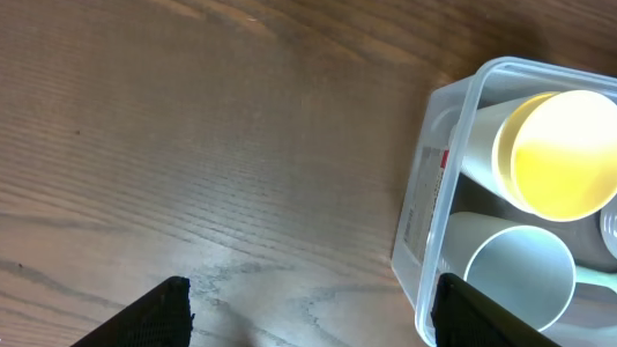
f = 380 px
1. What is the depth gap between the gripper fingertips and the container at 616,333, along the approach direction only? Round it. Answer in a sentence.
The forward offset of the container from the gripper's fingertips along the gripper's axis is 18 cm.
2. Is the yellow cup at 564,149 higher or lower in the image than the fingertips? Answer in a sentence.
In the image, the yellow cup at 564,149 appears higher than the fingertips.
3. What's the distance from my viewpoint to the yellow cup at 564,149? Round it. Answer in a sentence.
The distance between the camera and the yellow cup at 564,149 comes out to 23 cm.
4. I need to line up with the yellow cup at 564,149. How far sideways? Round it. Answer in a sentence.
Compared with the fingertips, the yellow cup at 564,149 sits off to the side by 16 cm right.
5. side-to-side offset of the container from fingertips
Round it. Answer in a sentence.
The lateral move that lines the hand up with the container is 30 cm right.
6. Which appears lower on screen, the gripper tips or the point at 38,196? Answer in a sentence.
In the image, the gripper tips appear lower than the point at 38,196.
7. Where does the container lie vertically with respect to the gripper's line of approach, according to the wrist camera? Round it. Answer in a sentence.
On the wrist cam picture, the container is away from where the fingers aim, vertically, by 23 cm down.
